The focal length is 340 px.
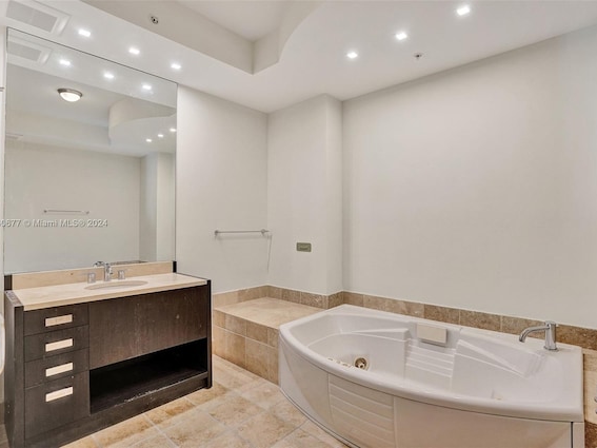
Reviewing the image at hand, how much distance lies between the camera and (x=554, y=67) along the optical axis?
7.14 feet

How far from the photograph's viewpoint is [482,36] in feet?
7.11

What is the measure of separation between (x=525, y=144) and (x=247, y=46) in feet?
7.23

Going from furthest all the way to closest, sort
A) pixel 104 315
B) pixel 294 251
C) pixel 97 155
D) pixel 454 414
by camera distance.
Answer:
pixel 294 251, pixel 97 155, pixel 104 315, pixel 454 414

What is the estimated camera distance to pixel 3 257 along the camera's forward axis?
219 centimetres

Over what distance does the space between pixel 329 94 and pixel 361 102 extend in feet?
1.04

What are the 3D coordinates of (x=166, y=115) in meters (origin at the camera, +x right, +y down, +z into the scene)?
(-1.13, -0.93, 2.97)

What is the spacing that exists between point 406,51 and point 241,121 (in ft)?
5.77

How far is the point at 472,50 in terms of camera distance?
7.66ft

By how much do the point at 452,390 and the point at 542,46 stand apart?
2.36 meters

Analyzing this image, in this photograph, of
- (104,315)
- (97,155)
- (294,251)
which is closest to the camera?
(104,315)

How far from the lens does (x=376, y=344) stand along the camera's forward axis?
264cm

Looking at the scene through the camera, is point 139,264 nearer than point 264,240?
Yes

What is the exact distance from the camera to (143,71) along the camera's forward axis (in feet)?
9.02

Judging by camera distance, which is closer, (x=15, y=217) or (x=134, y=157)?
(x=15, y=217)

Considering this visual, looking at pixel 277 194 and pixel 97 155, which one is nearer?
pixel 97 155

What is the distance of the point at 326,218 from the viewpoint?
10.4 ft

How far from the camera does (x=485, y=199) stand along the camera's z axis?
8.01 feet

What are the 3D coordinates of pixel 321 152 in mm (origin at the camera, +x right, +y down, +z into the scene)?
(221, -675, 3205)

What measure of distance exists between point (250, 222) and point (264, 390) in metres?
1.64

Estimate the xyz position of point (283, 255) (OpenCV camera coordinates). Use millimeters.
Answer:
(-150, 329, 3558)

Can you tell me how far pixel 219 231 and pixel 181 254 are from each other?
0.43m

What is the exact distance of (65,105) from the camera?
2.47m
